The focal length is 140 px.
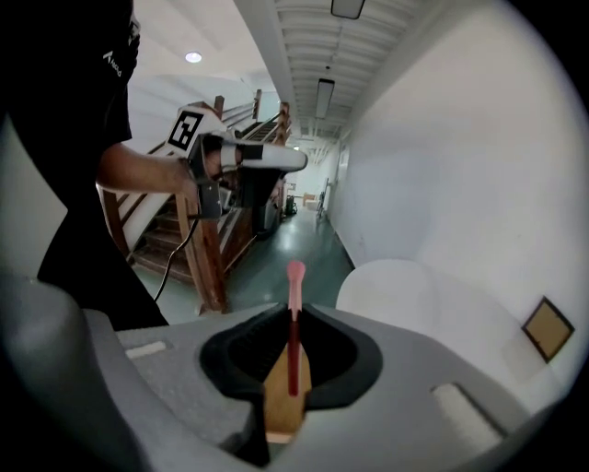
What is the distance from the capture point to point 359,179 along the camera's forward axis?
1923mm

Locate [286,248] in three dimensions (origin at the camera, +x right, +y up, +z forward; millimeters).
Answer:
(-127, -228, 2113)

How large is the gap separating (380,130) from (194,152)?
1.925 meters

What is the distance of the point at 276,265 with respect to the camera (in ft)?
5.565

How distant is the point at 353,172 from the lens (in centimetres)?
221.7

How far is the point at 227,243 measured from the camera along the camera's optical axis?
4.204 ft

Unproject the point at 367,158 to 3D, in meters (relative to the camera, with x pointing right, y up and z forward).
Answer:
(0.987, 1.025, 1.622)

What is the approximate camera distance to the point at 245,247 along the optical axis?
173.7 centimetres

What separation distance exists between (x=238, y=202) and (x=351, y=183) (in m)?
2.524

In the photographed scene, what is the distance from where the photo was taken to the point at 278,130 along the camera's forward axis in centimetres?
222.8

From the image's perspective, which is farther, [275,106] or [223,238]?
[275,106]

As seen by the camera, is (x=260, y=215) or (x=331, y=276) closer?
(x=331, y=276)

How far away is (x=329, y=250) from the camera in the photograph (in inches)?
88.83

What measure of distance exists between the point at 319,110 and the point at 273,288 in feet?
10.183

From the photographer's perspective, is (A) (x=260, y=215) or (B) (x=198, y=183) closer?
(B) (x=198, y=183)

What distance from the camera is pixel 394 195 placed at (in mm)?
1003

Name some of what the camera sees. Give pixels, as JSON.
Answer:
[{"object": "pink stick", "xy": [295, 274]}]

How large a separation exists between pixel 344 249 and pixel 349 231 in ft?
0.979
